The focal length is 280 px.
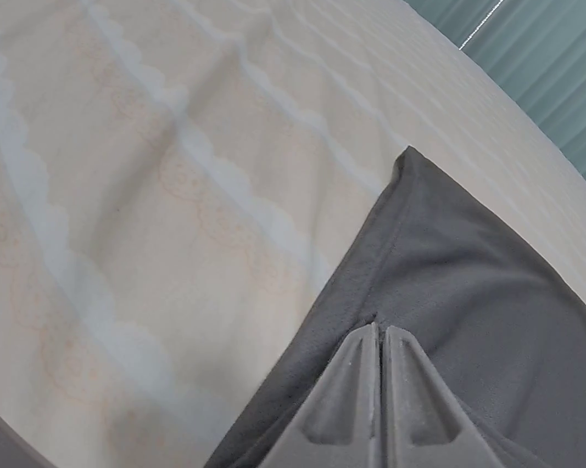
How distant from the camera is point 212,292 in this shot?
4.42 inches

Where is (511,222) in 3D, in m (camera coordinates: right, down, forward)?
(0.221, -0.005, 0.238)

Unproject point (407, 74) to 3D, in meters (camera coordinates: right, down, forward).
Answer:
(0.152, -0.224, 0.337)

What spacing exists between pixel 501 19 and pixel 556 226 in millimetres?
1330

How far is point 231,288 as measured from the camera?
0.116 meters

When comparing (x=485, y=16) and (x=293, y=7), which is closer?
(x=293, y=7)

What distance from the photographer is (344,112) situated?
0.212m

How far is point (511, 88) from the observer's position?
40.87 inches

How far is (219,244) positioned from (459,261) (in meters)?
0.130

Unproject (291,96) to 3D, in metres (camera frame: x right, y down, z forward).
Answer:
(-0.005, -0.096, 0.191)

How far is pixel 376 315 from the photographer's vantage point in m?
0.119

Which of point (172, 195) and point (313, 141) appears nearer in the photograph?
point (172, 195)

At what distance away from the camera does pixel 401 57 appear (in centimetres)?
37.3

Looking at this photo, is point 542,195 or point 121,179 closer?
point 121,179

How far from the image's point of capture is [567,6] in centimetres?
63.9

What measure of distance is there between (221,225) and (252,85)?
0.353ft

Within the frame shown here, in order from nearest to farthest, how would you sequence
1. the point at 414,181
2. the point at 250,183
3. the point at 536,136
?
1. the point at 250,183
2. the point at 414,181
3. the point at 536,136

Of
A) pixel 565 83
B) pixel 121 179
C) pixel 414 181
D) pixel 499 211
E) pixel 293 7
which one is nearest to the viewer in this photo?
pixel 121 179

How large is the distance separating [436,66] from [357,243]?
1.674 feet

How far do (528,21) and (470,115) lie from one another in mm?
1217

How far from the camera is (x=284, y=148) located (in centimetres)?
16.3

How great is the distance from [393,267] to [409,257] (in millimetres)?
13

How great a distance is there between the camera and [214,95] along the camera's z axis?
0.160 meters
